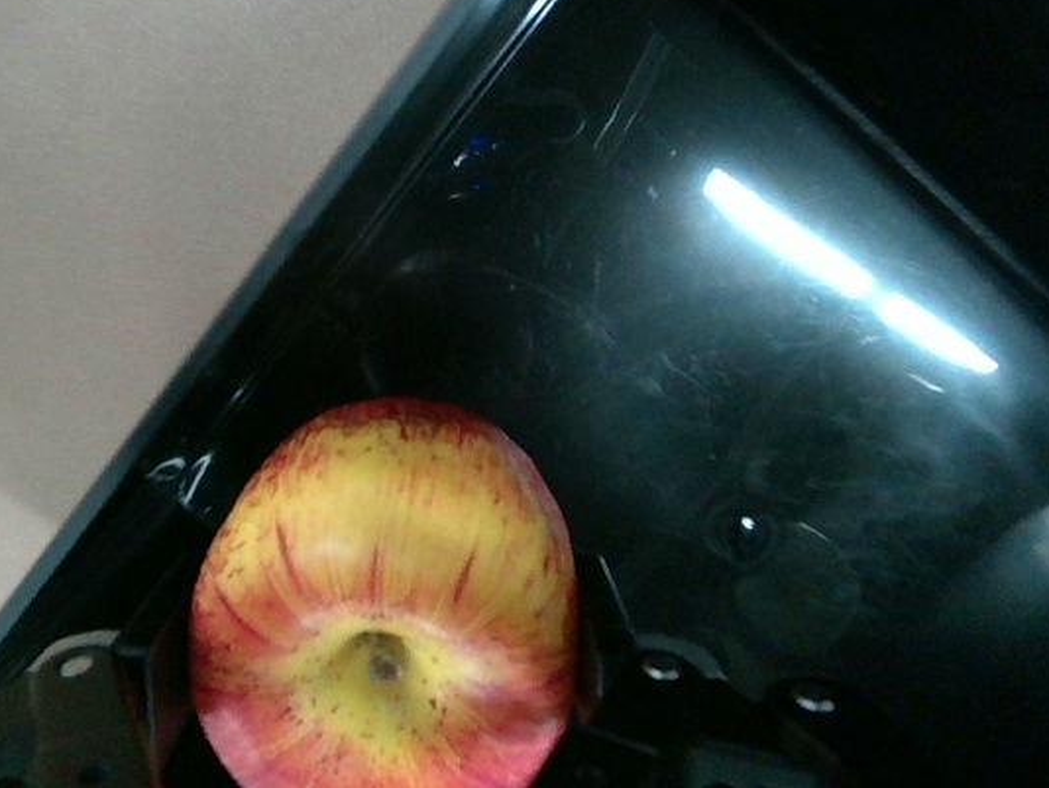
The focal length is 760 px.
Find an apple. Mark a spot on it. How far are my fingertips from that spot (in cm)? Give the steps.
Where the fingertips would meet: pixel (390, 612), depth: about 16.4 cm
Apple: pixel (382, 625), depth: about 12.4 cm
Ahead = object depth - fingertip depth = 12.4 - 16.4 = -4.0 cm
Right of the fingertips: about 0.1 cm
Down from the fingertips: about -1.3 cm
Total distance = sqrt(ahead^2 + right^2 + down^2) = sqrt((-4.0)^2 + 0.1^2 + (-1.3)^2) = 4.2 cm
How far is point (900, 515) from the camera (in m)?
0.232
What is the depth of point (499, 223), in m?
0.217
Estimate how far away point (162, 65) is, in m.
0.214
